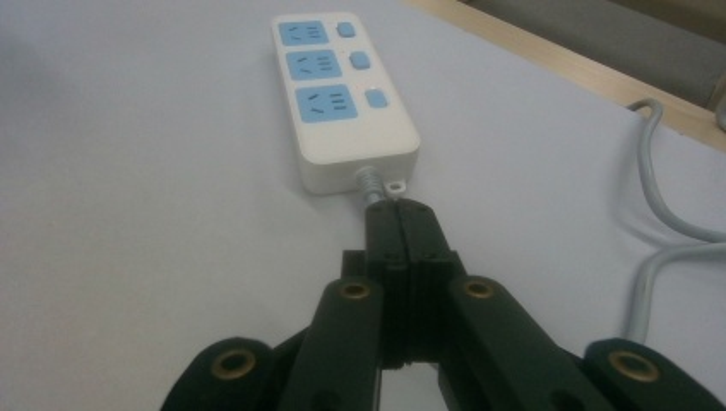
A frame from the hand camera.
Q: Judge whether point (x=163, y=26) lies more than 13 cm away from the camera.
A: yes
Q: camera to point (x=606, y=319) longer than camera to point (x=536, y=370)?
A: yes
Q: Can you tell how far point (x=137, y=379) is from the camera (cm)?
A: 16
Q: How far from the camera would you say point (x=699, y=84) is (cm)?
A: 127
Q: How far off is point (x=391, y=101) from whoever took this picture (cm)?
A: 24
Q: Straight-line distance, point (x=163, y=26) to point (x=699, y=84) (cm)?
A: 166
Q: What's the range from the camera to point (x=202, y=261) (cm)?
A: 19
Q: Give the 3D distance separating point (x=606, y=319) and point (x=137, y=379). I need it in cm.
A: 23
